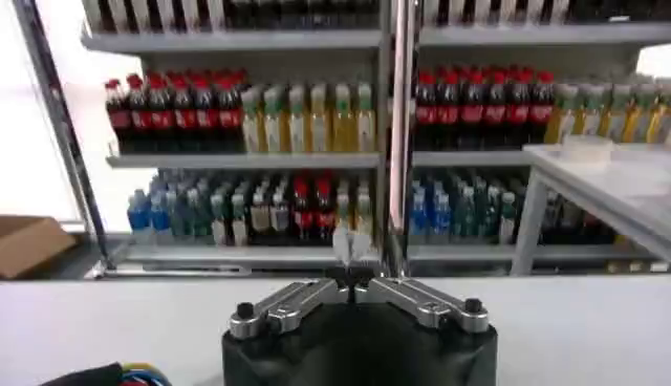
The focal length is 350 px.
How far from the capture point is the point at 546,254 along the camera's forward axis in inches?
45.51

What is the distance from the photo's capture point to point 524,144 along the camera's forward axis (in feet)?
3.640

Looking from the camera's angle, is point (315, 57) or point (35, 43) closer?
point (315, 57)

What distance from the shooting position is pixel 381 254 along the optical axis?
1188 millimetres

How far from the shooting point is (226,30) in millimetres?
1034

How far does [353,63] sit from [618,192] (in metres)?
1.006

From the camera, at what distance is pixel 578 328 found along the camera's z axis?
31.1 centimetres

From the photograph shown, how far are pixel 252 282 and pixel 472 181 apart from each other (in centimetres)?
103.9

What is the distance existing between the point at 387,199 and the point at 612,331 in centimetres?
79.0

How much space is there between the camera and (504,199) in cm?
114.9

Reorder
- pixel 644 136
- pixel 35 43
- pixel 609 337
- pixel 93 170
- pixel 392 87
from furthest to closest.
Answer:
pixel 93 170 → pixel 35 43 → pixel 644 136 → pixel 392 87 → pixel 609 337

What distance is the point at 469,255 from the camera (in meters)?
1.155

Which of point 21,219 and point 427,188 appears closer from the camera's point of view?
point 427,188

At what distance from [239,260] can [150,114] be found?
0.551 meters

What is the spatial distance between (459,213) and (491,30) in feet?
1.837

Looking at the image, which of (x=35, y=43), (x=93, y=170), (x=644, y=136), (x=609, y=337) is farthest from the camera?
(x=93, y=170)

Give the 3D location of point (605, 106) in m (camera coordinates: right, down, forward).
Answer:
(0.821, -0.288, 1.060)

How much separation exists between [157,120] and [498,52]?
1.228 metres

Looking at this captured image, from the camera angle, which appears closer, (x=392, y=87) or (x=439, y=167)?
(x=392, y=87)

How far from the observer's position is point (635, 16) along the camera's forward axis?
101.3 cm

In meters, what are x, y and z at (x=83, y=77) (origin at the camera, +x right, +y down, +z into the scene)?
(-1.267, -0.605, 1.696)

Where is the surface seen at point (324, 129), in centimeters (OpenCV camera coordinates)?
(-4.8, -22.0, 109.0)

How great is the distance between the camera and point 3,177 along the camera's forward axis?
75.20 inches
